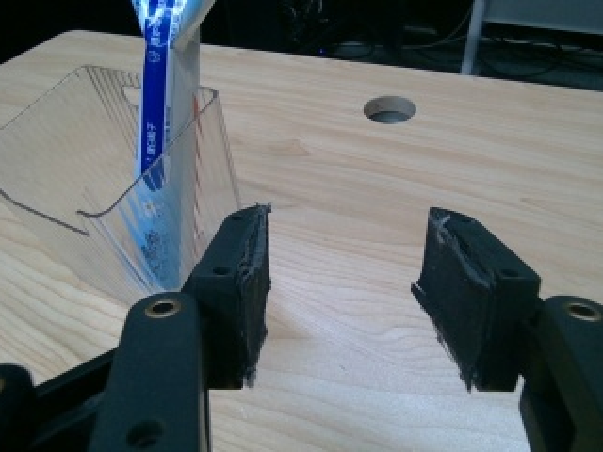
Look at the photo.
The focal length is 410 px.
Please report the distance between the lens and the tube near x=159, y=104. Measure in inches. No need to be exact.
7 inches
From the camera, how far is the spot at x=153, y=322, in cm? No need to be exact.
7 centimetres
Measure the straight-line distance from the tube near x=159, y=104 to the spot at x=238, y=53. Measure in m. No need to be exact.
0.37 metres
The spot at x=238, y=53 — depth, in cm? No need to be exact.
51 centimetres
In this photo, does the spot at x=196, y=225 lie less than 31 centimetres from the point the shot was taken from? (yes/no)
yes
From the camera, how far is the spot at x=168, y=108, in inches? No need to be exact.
7 inches
